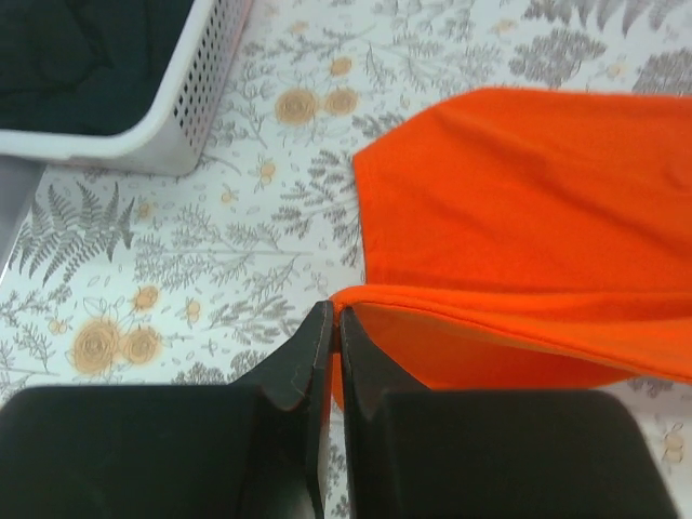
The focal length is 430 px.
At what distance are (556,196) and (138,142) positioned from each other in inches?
11.31

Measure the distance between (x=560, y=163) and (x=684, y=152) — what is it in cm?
8.9

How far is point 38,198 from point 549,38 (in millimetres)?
484

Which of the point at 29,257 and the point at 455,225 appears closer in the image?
the point at 455,225

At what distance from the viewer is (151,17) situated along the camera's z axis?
317mm

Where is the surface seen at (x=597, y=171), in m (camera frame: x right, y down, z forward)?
(0.186, -0.066, 0.300)

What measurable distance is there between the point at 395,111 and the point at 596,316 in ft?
0.716

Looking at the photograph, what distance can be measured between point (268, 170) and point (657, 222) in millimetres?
291

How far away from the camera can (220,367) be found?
31.8 cm

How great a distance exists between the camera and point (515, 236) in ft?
0.999

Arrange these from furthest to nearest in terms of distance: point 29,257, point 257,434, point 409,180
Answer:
point 29,257
point 409,180
point 257,434

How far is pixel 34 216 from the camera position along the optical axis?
1.294 feet

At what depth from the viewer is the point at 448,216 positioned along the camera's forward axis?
318 millimetres

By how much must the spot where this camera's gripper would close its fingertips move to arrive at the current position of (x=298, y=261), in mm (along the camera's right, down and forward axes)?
(-29, -20, 183)

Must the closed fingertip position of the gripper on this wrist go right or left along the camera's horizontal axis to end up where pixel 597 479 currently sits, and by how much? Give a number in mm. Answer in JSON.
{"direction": "right", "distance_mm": 20}

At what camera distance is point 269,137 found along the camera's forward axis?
37.3 centimetres

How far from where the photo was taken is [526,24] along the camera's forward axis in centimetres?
36.1

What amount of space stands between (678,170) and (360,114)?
23.9 cm

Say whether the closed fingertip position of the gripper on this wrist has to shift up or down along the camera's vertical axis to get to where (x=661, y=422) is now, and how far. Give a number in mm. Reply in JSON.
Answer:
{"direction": "down", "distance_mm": 80}

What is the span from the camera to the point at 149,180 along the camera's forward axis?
0.383 metres

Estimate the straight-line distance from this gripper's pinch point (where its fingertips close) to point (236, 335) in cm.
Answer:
19.4

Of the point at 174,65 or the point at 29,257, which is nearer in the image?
the point at 174,65

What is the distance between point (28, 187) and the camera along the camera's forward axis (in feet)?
1.395

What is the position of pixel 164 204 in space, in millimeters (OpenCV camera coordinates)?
(-152, -51, 371)

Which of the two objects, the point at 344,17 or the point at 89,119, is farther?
the point at 344,17

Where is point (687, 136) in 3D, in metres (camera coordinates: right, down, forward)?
(0.253, -0.092, 0.304)

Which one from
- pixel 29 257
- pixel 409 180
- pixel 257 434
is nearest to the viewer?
pixel 257 434
